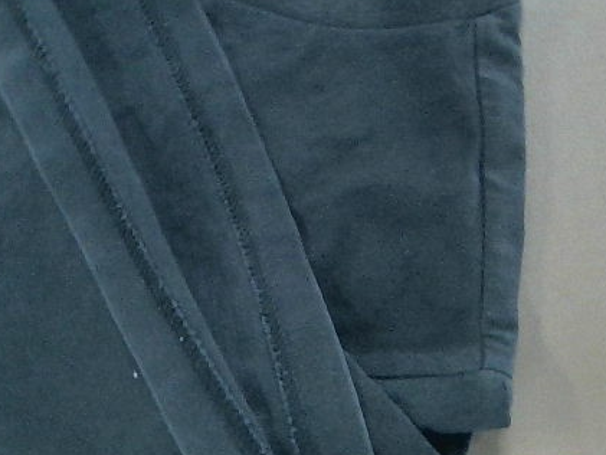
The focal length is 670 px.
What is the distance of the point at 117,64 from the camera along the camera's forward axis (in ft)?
0.822

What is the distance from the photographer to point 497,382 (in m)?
0.216

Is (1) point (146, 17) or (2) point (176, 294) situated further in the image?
(1) point (146, 17)

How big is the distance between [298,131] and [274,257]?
0.152ft

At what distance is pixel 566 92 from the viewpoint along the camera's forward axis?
0.242 m

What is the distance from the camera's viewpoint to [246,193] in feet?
0.778

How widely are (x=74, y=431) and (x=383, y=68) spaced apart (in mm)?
165

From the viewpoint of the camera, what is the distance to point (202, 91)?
246 mm

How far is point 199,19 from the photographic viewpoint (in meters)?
0.251

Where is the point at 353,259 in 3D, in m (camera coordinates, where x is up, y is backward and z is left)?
(-0.011, -0.232, -0.017)

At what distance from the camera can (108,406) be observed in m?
0.219

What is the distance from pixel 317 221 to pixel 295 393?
0.198ft

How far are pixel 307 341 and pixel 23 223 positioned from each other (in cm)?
11.3

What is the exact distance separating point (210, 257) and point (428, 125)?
8.8cm

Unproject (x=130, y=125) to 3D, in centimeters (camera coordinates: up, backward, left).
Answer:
(3.7, -24.5, 6.4)

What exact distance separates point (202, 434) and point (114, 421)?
32 millimetres

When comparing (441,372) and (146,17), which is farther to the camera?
(146,17)

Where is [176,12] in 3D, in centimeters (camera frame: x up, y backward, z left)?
(8.1, -25.2, 4.8)

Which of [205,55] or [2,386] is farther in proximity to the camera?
[205,55]

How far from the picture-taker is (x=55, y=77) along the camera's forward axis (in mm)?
250

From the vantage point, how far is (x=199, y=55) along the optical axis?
24.8 cm
